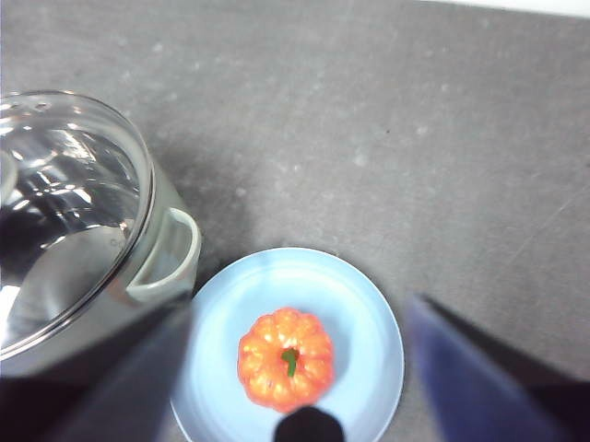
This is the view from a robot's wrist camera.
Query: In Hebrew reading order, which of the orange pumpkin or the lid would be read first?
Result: the orange pumpkin
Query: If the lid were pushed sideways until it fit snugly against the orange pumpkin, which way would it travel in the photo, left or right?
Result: right
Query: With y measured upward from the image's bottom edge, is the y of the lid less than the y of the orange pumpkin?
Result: no
